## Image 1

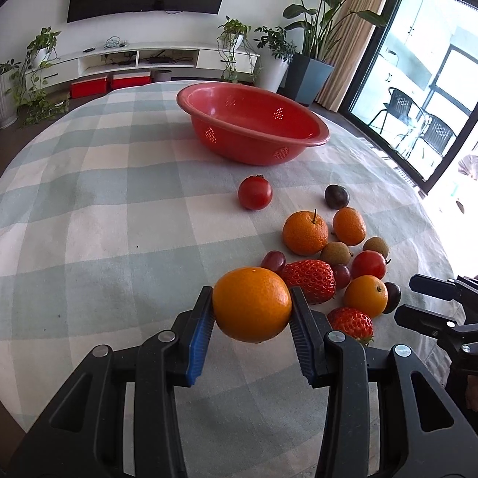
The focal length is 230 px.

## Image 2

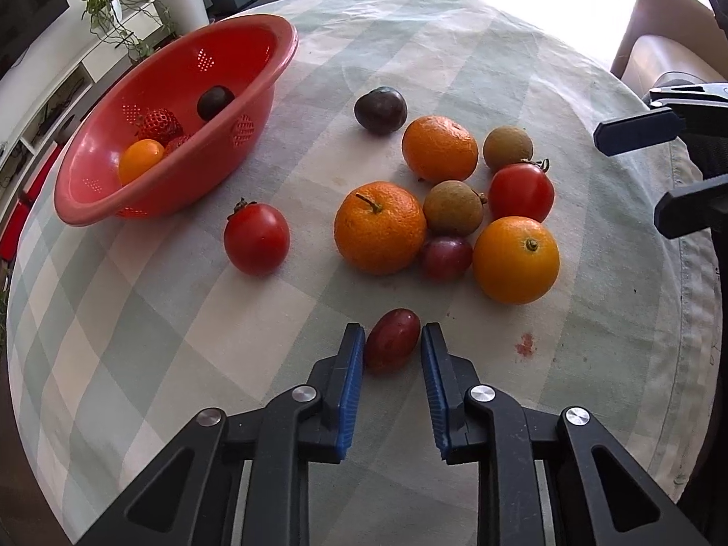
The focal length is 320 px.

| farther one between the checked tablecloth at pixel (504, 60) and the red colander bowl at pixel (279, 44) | The checked tablecloth |
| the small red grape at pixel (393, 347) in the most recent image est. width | 1.8 cm |
